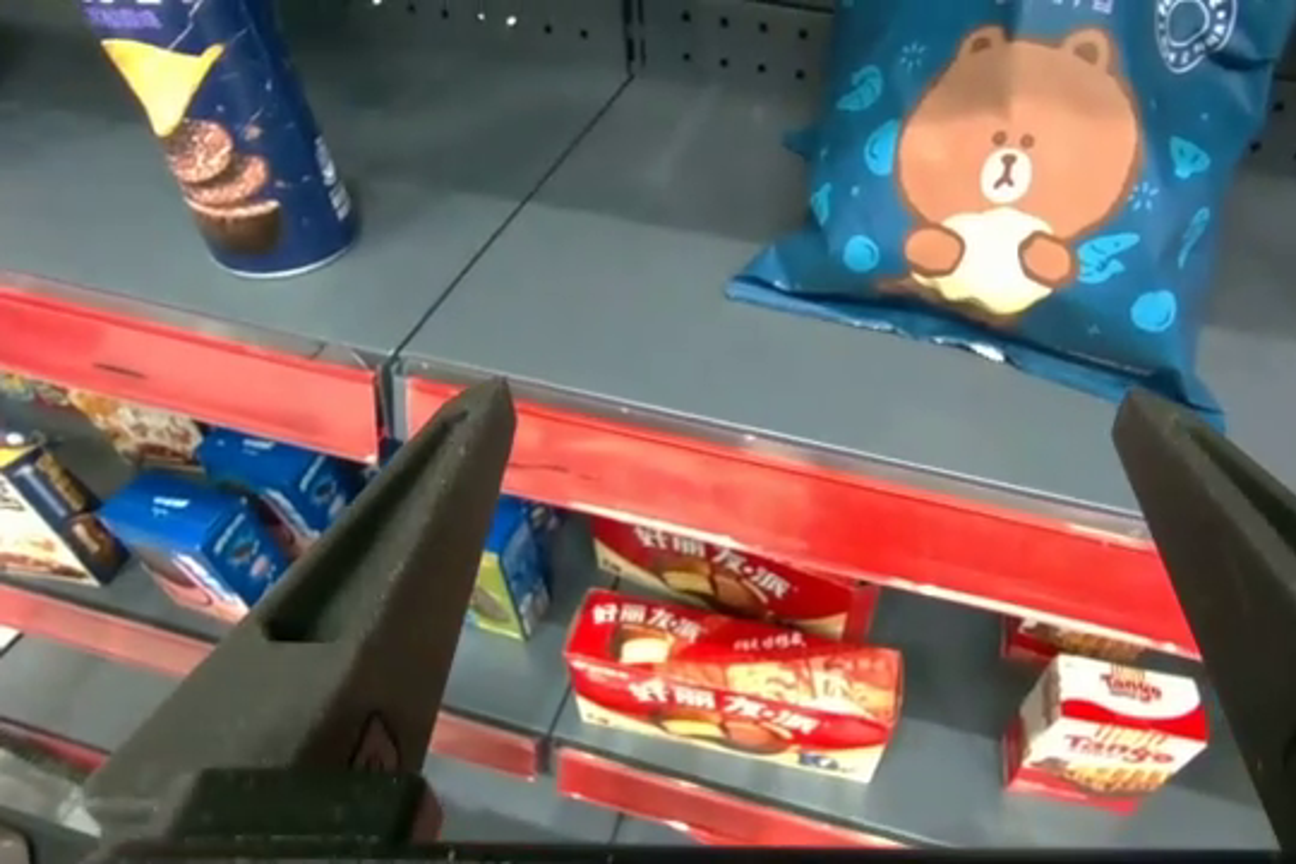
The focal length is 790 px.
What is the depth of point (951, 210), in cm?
32.0
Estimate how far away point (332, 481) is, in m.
0.655
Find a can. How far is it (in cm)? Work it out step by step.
Pixel: (229, 121)
Edge pixels: (165, 152), (298, 81)
Size in the image = sqrt((298 - 165)^2 + (152 - 81)^2) = 151 px
True size ≈ 5.8 cm
Depth = focal length * true size / size in the image = 790 * 5.8 / 151 = 30.3 cm
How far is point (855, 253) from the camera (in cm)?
33.4
